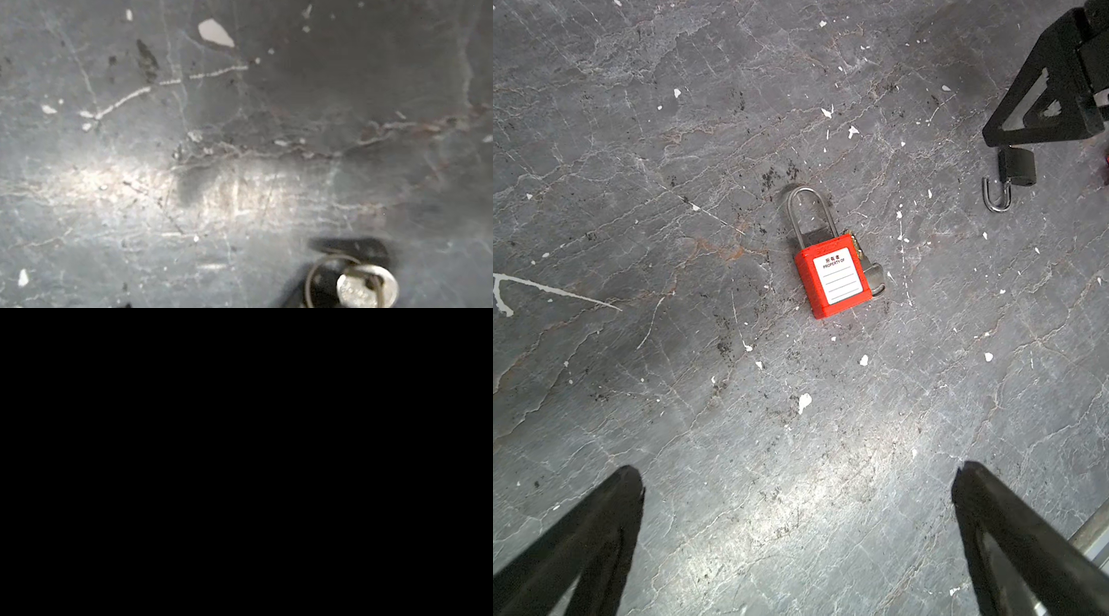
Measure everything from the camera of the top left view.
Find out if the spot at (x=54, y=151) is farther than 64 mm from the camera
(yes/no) yes
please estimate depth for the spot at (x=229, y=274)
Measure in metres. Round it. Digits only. 0.13
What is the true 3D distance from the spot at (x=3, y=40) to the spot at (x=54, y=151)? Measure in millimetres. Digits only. 31
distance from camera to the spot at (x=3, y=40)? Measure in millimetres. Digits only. 101
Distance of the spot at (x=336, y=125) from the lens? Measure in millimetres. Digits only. 102
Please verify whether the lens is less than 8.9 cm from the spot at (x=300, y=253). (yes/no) no
